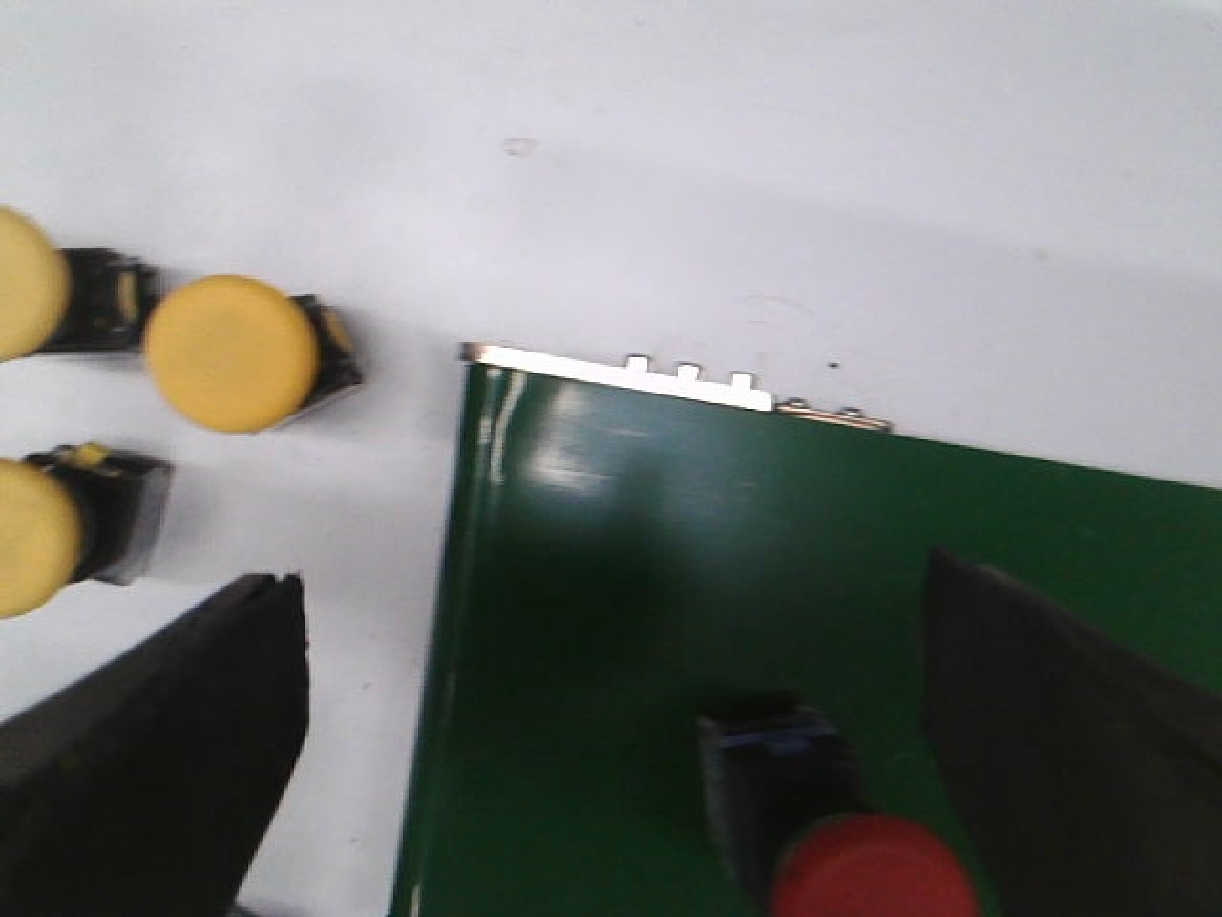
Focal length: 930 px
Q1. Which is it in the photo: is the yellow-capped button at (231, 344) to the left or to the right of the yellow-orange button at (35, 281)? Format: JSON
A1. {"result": "right"}

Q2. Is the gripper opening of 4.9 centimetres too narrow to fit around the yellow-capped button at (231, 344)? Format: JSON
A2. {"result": false}

